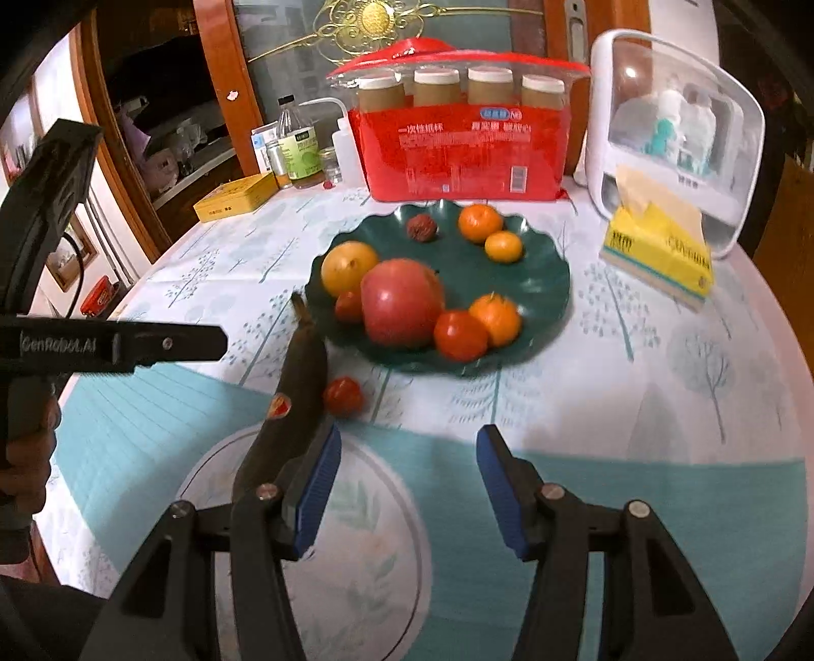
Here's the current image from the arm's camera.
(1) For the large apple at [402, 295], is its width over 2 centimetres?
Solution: yes
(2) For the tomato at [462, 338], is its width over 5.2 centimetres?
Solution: no
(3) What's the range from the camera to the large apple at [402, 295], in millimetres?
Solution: 194 millimetres
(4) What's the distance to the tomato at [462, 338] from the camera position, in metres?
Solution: 0.191 metres
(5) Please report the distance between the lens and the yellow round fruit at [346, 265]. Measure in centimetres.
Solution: 24.5 centimetres
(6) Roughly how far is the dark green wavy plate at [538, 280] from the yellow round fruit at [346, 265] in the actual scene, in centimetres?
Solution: 16.9 centimetres
